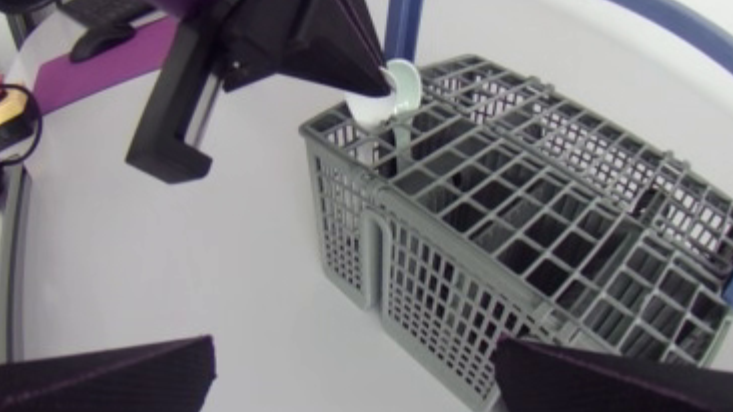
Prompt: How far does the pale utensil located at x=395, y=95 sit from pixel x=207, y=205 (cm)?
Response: 21.3cm.

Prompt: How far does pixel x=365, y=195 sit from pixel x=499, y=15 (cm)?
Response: 64.3cm.

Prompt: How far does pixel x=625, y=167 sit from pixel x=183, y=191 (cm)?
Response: 34.4cm.

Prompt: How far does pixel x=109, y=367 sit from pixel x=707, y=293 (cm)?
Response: 20.4cm.

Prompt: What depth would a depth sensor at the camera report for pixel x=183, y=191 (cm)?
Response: 38.2cm.

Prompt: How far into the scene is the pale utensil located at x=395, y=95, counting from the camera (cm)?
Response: 22.7cm.

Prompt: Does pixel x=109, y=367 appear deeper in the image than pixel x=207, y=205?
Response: No.

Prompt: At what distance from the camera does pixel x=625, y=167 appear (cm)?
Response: 21.5cm.

